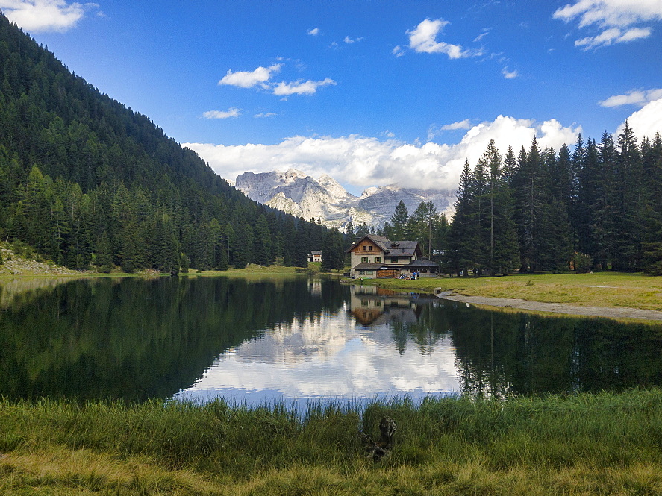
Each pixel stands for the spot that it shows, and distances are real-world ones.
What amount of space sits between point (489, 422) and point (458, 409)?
103cm

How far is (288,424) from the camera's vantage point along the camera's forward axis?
11.2 m

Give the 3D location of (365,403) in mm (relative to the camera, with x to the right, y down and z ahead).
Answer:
(1239, 5666, 15361)

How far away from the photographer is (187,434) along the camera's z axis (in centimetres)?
1033

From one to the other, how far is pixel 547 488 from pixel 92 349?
82.0ft

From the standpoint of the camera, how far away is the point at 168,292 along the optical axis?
68.5 m

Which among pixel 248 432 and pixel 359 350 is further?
pixel 359 350

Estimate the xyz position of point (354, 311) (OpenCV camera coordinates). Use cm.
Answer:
(256, 711, 4723)

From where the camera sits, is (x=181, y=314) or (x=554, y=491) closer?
(x=554, y=491)

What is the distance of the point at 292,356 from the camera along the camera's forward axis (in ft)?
81.0

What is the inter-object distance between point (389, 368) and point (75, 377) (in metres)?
14.9

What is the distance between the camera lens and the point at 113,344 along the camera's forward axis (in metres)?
26.5

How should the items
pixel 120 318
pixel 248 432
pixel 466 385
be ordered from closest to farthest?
pixel 248 432
pixel 466 385
pixel 120 318

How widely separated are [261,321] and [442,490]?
3203 cm

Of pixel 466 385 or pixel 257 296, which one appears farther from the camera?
pixel 257 296

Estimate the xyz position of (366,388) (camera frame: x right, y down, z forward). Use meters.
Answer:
(1.53, 6.07, 18.19)

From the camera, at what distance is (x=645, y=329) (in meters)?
31.1

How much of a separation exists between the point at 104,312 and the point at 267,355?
2404 centimetres

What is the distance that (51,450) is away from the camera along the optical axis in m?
8.75

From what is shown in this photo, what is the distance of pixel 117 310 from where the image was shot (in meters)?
42.3

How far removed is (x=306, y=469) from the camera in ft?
27.8

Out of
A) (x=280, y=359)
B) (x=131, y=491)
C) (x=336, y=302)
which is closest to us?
(x=131, y=491)

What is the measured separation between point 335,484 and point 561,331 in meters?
29.1
